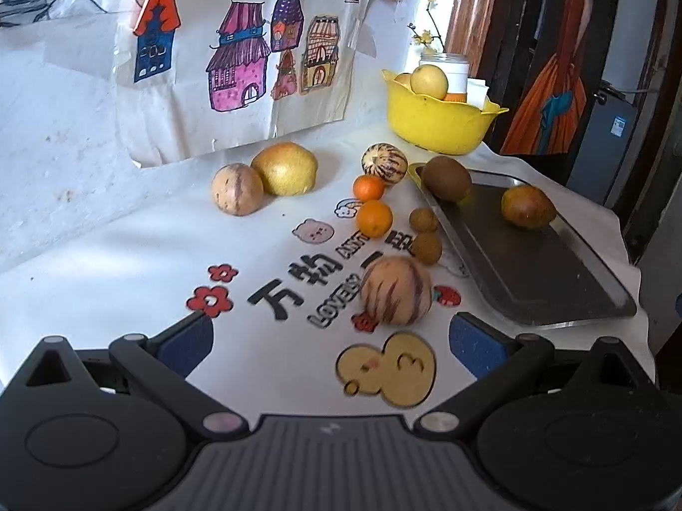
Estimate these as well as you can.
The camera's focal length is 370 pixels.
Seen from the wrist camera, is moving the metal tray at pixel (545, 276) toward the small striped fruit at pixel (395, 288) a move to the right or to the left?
left
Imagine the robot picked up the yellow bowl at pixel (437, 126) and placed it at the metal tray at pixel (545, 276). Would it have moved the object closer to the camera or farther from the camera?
closer
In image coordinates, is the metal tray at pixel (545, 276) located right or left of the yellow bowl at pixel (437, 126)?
right
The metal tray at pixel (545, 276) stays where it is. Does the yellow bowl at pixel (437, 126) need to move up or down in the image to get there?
down
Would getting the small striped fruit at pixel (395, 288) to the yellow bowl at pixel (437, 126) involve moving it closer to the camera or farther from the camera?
farther
